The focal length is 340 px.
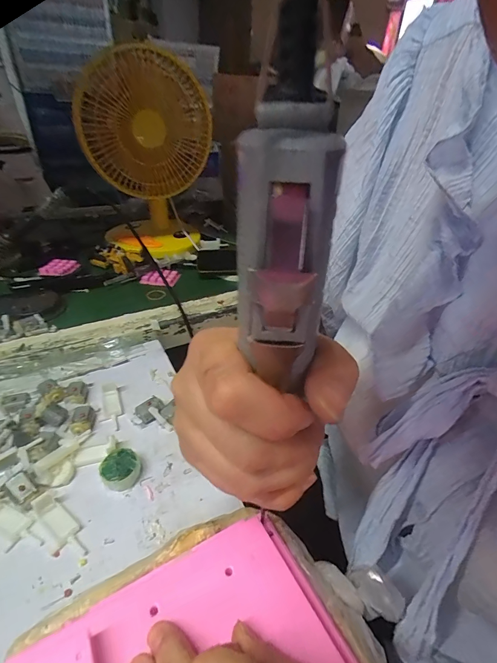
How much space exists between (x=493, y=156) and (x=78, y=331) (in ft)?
1.489

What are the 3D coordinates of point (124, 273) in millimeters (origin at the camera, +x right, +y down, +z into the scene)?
(-213, -99, 587)

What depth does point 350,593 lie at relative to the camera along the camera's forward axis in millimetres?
222

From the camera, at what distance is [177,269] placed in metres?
0.630

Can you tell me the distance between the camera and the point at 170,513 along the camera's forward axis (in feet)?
0.933

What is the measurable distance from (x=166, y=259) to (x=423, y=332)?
534 mm

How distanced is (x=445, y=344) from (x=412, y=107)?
0.148 metres

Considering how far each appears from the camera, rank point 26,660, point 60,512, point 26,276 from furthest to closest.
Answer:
point 26,276, point 60,512, point 26,660

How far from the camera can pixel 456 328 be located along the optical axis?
0.591 feet

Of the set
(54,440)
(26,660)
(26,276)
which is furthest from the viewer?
(26,276)

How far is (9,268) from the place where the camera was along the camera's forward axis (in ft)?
1.956

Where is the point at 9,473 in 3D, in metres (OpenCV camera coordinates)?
(-0.200, 0.119, 0.286)

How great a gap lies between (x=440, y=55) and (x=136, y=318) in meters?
0.416

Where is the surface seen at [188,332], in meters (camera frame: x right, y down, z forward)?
(-0.088, 0.001, 0.507)

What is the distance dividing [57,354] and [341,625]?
1.296 feet

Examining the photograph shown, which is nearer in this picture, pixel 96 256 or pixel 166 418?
pixel 166 418

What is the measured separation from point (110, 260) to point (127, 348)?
25.3cm

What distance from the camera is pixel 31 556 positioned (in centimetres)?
25.5

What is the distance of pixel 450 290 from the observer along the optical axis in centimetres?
18.0

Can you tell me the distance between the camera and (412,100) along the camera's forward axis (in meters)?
0.212

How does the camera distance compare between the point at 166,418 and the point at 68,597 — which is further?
the point at 166,418

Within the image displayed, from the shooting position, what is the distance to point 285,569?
0.211 metres

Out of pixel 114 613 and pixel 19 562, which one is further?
pixel 19 562
